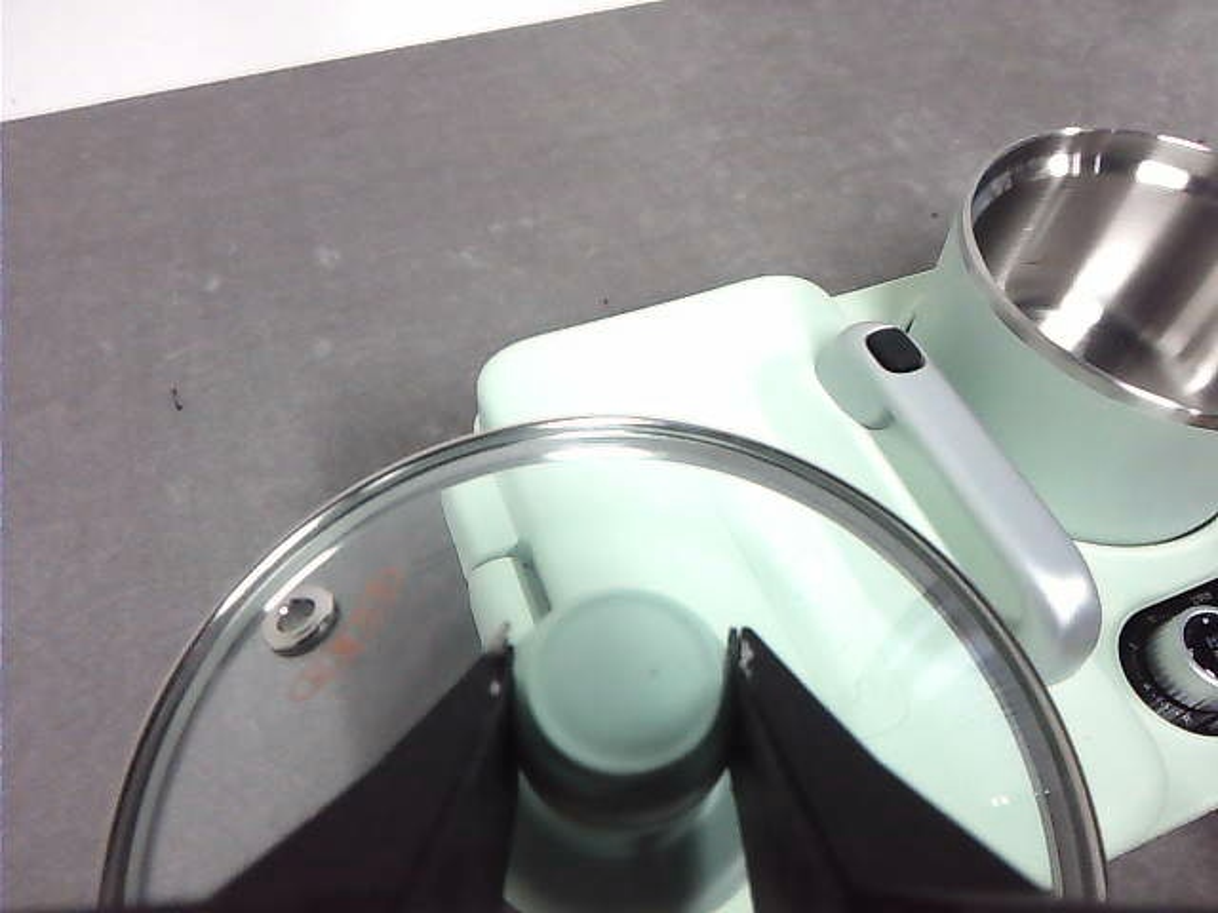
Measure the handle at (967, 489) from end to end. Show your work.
Physical size: about 13.6 cm
Edges: (847, 330), (1090, 652)
Apparent size = sqrt((1090 - 847)^2 + (652 - 330)^2) = 403 px
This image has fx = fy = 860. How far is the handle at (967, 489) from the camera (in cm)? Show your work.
Distance = focal length * physical size / apparent size = 860 * 13.6 / 403 = 29.0 cm
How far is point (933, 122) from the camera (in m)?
0.607
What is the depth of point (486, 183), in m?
0.554
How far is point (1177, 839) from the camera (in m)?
0.342
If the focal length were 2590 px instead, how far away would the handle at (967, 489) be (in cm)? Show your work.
Distance = focal length * physical size / apparent size = 2590 * 13.6 / 403 = 87.4 cm
